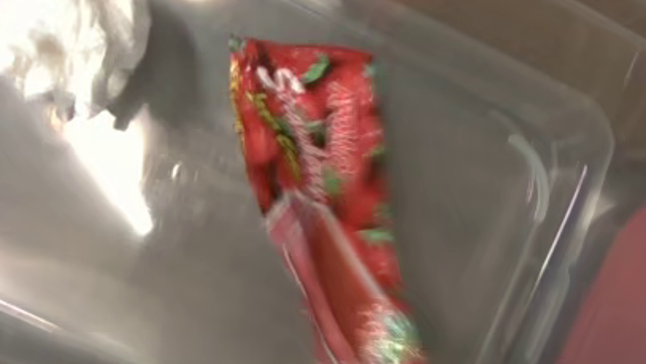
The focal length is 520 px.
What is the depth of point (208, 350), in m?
0.214
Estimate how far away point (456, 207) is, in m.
0.221
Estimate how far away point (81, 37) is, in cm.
16.6
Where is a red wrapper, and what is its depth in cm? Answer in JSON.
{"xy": [302, 85], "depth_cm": 20.3}
